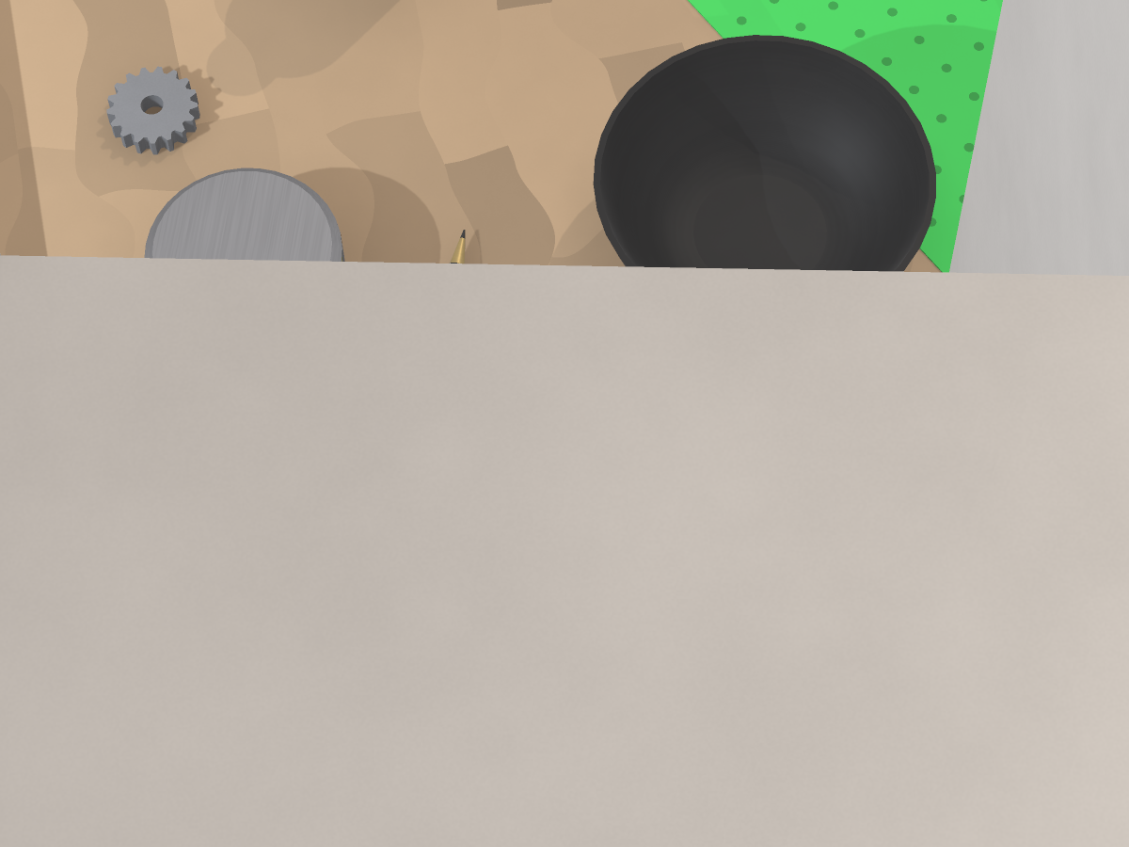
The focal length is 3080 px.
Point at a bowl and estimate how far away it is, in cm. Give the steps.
Pixel: (765, 163)
Edges: (598, 149), (932, 155)
Span in pixels = sqrt((932 - 598)^2 + (155 - 149)^2) = 334 px
Actual span ≈ 14.3 cm
Depth = focal length * actual span / span in pixels = 3080 * 14.3 / 334 = 131.9 cm
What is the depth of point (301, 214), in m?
1.325
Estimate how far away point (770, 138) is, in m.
1.368
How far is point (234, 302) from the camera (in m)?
0.640
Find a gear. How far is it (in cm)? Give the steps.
Pixel: (159, 123)
Edges: (109, 120), (196, 100)
Span in pixels = sqrt((196 - 109)^2 + (120 - 100)^2) = 89 px
Actual span ≈ 4.0 cm
Depth = focal length * actual span / span in pixels = 3080 * 4.0 / 89 = 138.4 cm
